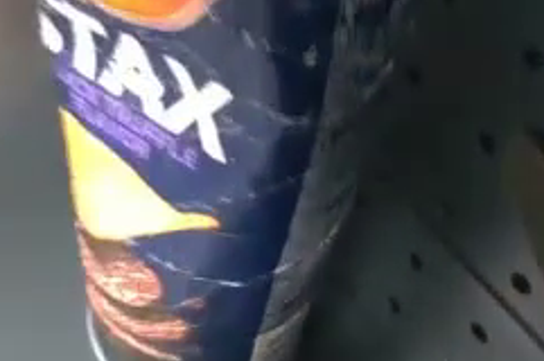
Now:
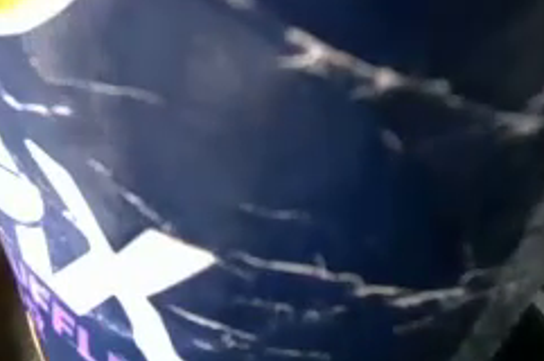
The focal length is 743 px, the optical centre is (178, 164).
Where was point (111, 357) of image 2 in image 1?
moved
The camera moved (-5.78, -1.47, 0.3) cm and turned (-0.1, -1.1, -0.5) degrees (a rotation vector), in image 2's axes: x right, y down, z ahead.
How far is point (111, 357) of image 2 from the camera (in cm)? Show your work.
In image 1: it moved, so can't triangulate
Depth ≈ 6.2 cm
